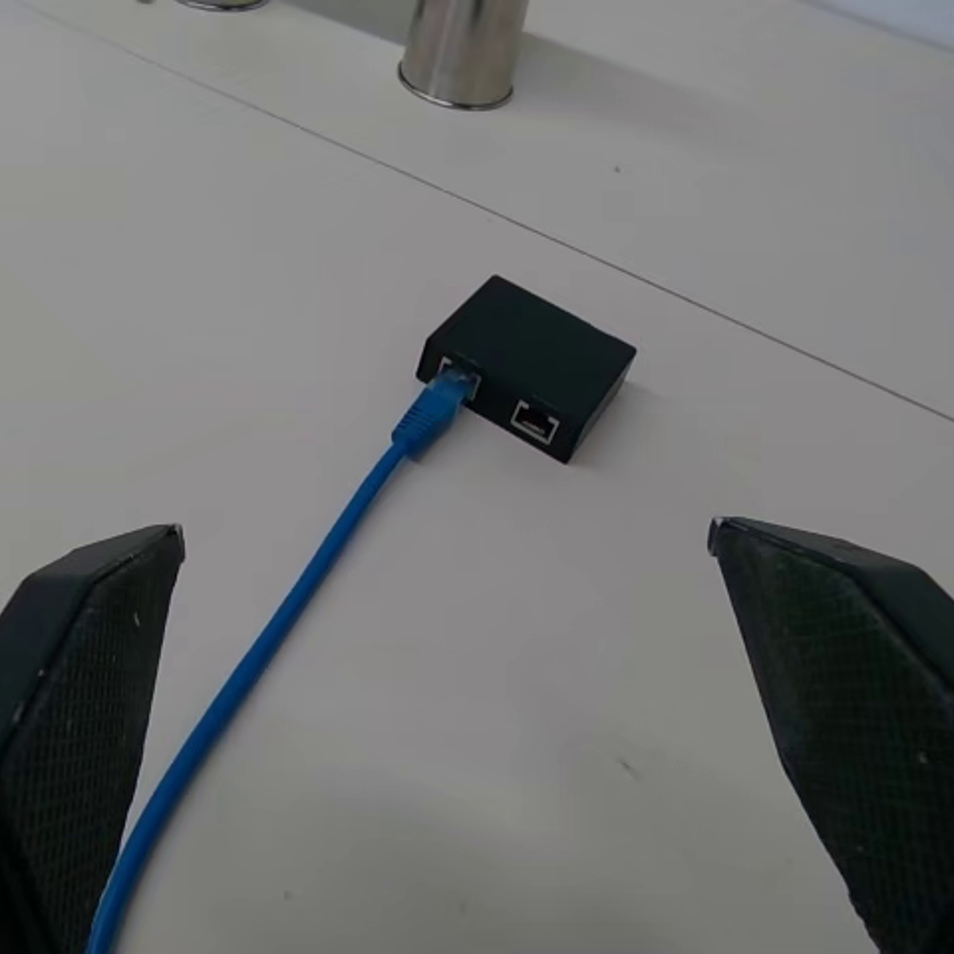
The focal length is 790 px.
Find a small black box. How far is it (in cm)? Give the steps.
Location: (549, 372)
Edges: (449, 319), (604, 408)
Size in pixels = sqrt((604 - 449)^2 + (408 - 319)^2) = 179 px
Real size ≈ 5.5 cm
Depth = focal length * real size / size in pixels = 790 * 5.5 / 179 = 24.3 cm
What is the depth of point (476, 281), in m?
0.289
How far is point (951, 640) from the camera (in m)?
0.067
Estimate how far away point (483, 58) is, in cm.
36.2
